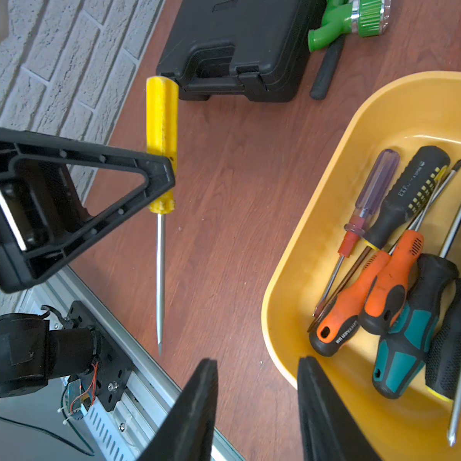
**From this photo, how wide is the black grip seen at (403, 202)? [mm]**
Roughly 28 millimetres.

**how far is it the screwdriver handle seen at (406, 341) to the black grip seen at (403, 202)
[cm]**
Roughly 10.3 centimetres.

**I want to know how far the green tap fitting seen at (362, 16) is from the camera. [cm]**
Roughly 27.3 centimetres.

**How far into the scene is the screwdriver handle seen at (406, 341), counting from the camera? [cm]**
Roughly 19.2 centimetres.

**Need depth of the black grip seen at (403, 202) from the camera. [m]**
Roughly 0.218 metres.

